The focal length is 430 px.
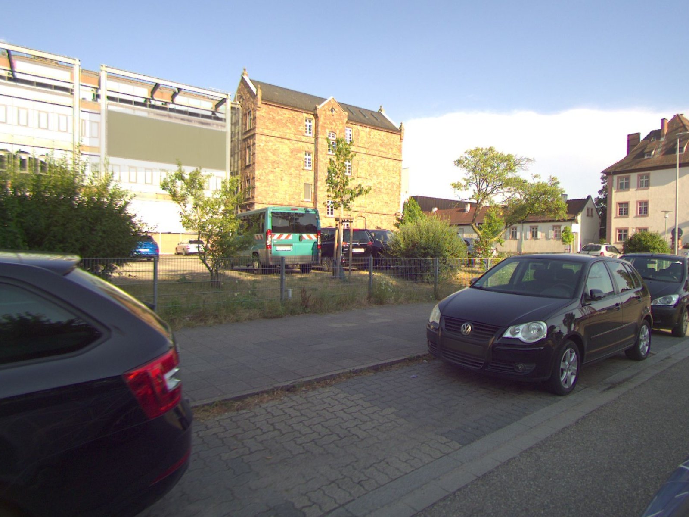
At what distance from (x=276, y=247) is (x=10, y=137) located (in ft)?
115

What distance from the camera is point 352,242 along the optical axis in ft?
50.4

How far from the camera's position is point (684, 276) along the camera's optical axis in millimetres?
8182

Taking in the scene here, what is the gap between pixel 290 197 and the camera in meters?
51.3

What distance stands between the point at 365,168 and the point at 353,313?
50.2 metres

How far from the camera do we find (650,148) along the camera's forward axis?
176ft

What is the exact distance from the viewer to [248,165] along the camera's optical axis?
50.3 metres

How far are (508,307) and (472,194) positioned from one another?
495 inches

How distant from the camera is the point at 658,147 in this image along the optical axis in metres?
53.7

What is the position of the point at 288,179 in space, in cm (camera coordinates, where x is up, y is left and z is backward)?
(906, 669, -5099)

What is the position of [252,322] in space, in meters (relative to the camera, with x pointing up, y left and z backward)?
(-1.12, 1.65, -7.73)

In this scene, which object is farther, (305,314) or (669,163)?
(669,163)

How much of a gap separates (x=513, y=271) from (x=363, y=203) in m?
51.5

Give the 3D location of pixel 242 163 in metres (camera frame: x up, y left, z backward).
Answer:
(11.03, 12.36, -51.70)

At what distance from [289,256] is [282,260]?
0.18 meters

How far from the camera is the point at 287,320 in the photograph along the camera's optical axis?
26.4 feet

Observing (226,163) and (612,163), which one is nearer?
(226,163)

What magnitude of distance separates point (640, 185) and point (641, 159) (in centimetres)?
322

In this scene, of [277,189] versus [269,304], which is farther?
[277,189]

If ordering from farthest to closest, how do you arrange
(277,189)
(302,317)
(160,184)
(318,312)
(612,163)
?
(612,163) > (277,189) > (160,184) > (318,312) > (302,317)

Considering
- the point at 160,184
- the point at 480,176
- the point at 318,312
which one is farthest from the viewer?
the point at 480,176

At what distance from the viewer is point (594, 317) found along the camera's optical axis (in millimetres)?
4881

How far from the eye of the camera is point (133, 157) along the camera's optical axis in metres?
41.3
